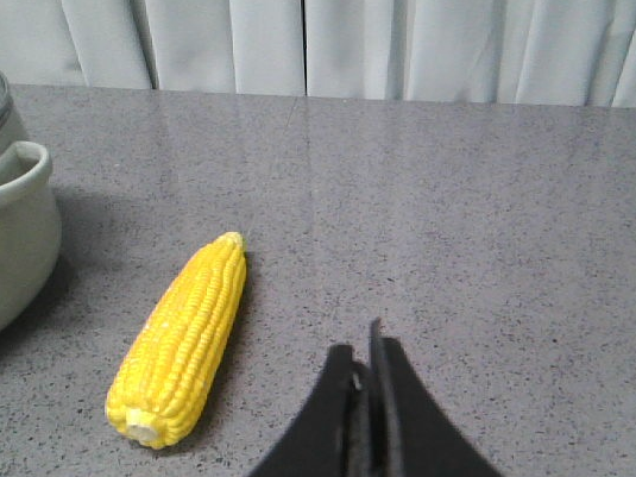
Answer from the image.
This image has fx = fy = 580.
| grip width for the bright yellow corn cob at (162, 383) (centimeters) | 4.9 |
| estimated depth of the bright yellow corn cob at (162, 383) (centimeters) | 31.5 |
